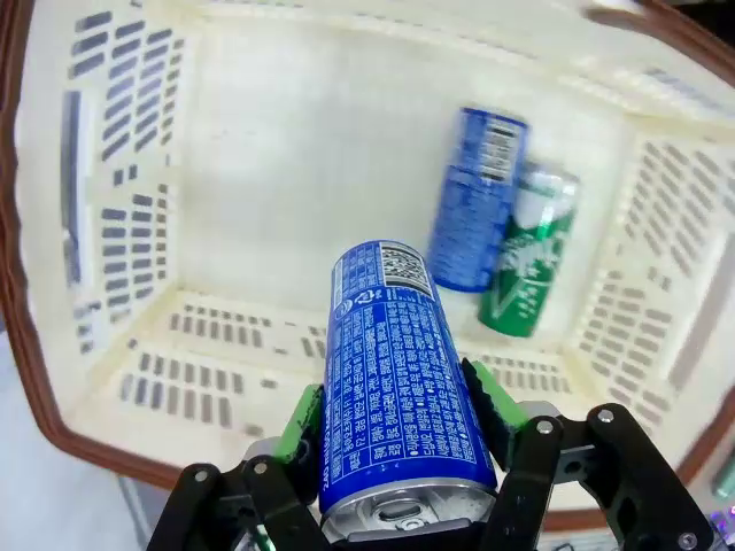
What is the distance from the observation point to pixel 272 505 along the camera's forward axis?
0.08 m

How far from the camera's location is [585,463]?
91 millimetres

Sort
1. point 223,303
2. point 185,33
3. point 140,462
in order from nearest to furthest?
1. point 140,462
2. point 185,33
3. point 223,303

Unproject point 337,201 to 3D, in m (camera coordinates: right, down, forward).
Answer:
(-0.024, -0.063, 0.321)

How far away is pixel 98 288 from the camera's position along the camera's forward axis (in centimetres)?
21.5

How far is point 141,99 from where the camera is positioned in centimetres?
21.8

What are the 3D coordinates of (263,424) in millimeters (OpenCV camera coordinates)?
(-61, 83, 228)

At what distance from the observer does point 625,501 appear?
7.3 centimetres

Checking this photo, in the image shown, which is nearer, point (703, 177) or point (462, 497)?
point (462, 497)

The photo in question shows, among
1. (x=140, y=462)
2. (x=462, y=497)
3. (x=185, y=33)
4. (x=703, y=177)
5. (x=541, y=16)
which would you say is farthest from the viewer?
(x=185, y=33)

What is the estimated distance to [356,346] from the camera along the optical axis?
0.444 feet

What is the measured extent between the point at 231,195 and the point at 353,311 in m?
0.21

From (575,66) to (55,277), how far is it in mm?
310

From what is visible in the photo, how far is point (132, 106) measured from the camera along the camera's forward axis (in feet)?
0.69

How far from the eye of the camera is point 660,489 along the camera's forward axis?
6.6 centimetres

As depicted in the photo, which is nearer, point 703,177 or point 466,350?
point 703,177

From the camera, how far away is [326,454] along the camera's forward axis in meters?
0.11

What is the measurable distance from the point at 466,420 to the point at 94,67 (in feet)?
0.75

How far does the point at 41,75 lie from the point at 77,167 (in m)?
0.06

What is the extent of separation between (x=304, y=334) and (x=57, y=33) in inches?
10.61

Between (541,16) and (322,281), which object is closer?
(541,16)

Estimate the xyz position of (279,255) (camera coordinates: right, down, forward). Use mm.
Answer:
(-73, -22, 340)

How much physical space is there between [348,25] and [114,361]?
0.28 metres
